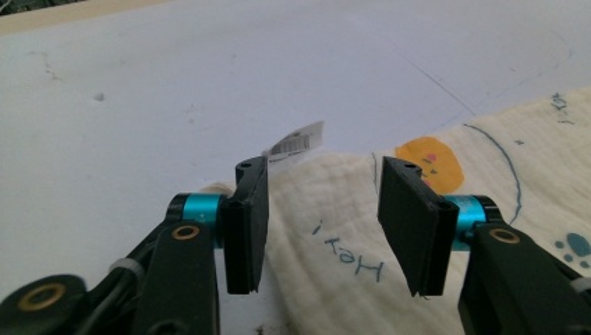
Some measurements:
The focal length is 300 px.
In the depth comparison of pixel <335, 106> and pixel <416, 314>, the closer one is pixel <416, 314>.
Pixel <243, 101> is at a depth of 17.9 centimetres.
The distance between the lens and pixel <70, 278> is 5.6 centimetres.
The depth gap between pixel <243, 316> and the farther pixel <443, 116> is 6.7 centimetres.
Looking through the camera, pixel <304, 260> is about 12.5 centimetres away.
